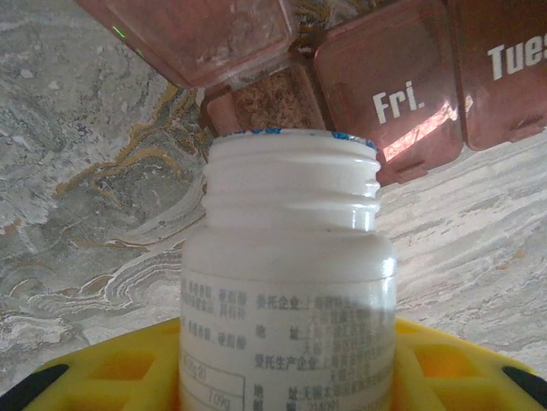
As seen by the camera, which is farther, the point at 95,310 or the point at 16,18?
the point at 95,310

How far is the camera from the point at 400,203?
0.117 metres

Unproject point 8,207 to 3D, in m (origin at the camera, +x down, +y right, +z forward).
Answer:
(0.001, -0.091, 0.112)

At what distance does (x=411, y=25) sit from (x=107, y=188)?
3.88 inches

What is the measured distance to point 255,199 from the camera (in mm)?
61

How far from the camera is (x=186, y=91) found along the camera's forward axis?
0.311 ft

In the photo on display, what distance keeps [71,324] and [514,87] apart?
177 mm

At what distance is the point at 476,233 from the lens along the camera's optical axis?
0.125 meters

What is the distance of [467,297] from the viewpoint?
144 mm

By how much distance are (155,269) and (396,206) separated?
9.3 centimetres

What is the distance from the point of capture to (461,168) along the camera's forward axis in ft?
0.363

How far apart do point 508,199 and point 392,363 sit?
0.084m

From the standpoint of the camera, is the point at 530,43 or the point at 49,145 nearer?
the point at 530,43

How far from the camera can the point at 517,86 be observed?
2.93 inches

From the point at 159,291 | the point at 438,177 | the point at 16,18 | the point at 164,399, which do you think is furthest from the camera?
the point at 159,291

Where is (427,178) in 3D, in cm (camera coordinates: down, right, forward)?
(-0.9, 5.0, 11.2)

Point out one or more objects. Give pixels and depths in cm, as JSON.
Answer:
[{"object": "marbled tabletop", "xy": [78, 171], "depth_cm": 10.6}, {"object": "white bottle", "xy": [291, 258], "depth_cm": 5.7}, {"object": "containers", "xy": [385, 95], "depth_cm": 7.4}]

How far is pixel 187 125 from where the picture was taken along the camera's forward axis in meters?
0.100
